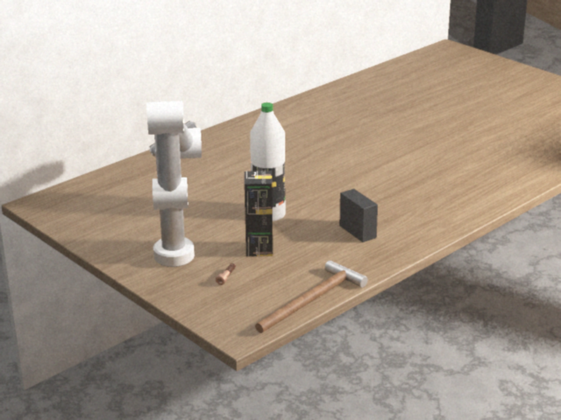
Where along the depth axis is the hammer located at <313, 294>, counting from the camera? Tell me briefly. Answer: The estimated depth of the hammer located at <313, 294> from the camera is 2.6 m.
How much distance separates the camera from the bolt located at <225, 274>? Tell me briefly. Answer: From the lens, the bolt located at <225, 274> is about 2.7 m away.
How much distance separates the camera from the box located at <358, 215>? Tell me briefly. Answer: From the viewpoint of this photo, the box located at <358, 215> is 2.8 m away.
